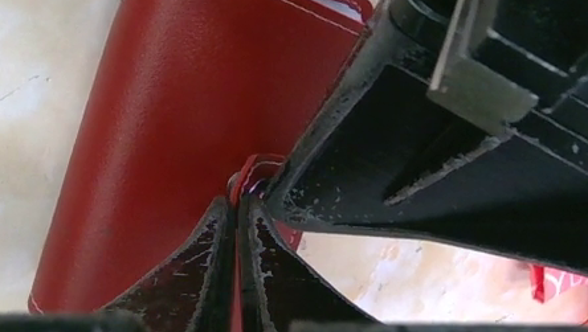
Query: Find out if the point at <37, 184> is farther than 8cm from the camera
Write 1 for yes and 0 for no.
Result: 1
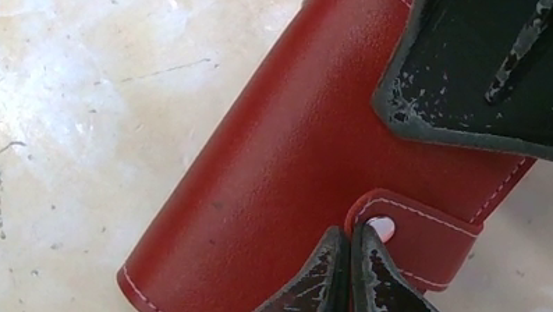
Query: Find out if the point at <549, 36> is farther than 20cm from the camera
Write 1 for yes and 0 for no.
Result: 0
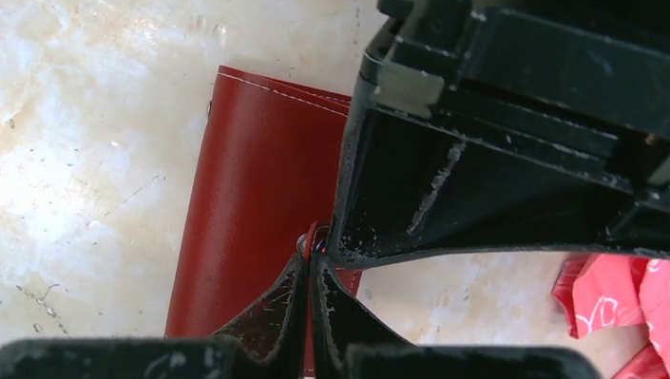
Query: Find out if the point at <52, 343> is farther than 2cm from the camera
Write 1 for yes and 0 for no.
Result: 1
